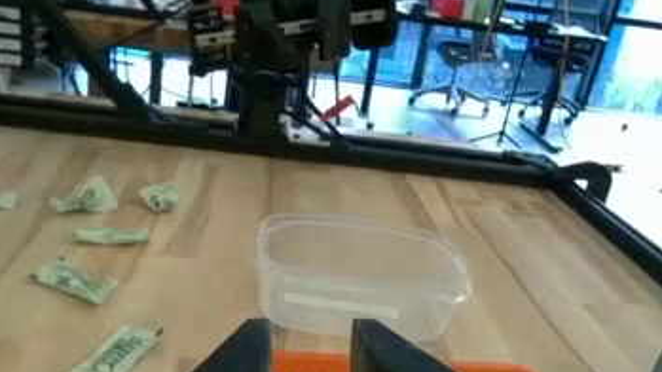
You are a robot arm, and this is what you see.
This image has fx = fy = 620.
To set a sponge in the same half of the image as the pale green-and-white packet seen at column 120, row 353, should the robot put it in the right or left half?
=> left
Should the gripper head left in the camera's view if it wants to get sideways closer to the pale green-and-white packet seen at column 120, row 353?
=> yes
